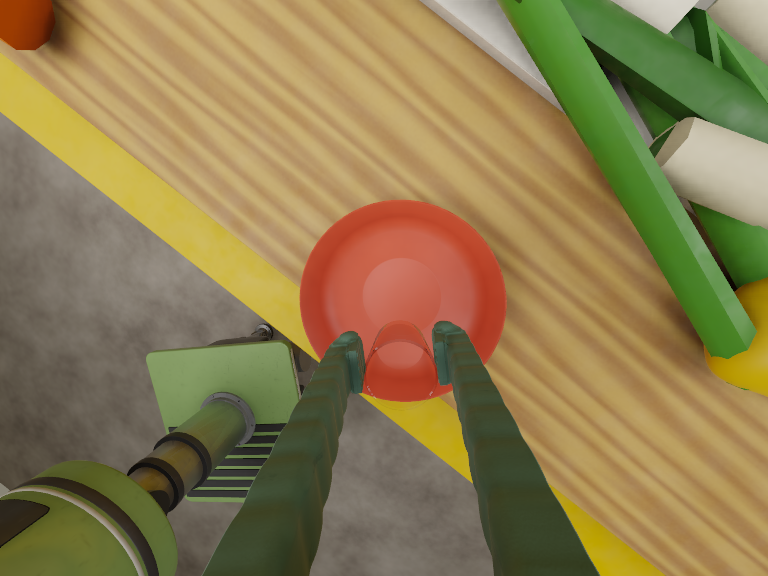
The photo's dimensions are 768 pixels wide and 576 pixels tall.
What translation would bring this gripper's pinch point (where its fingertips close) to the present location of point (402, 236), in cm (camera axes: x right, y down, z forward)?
(1.3, -12.4, 14.5)

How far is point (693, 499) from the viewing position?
0.40 meters

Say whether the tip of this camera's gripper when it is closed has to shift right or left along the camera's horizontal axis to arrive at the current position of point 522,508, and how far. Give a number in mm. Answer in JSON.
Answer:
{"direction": "right", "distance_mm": 22}

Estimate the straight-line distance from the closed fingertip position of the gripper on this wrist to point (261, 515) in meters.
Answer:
0.16

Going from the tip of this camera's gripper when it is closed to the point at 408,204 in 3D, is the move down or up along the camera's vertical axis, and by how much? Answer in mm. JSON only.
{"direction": "up", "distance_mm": 152}

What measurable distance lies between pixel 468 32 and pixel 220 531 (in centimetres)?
254.1

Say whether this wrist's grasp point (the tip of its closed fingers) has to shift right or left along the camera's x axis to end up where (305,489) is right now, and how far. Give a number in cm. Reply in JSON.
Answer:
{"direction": "left", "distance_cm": 3.6}

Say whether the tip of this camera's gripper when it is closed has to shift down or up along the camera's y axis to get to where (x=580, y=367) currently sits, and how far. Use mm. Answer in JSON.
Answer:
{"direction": "down", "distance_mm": 60}

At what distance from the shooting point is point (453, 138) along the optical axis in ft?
1.18

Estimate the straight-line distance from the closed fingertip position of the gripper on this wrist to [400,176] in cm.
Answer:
25.5

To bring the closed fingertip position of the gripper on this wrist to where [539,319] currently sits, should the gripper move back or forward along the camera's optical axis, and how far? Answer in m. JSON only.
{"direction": "forward", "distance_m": 0.155}

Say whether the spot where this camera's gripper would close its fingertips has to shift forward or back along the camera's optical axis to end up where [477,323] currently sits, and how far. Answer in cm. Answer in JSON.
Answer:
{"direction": "forward", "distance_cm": 14.0}

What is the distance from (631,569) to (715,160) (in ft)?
2.26

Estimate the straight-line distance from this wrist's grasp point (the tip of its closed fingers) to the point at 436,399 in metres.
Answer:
0.31

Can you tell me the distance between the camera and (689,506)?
0.40m

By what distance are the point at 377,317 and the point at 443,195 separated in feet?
0.65

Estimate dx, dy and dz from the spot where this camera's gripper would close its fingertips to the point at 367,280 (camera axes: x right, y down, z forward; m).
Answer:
(-0.036, -0.064, 0.173)

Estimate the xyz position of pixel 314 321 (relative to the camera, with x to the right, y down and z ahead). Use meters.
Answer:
(-0.096, 0.046, 0.376)

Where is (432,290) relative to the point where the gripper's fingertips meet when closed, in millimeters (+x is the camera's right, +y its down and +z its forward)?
(58, -50, 162)

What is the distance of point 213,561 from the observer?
0.06 m
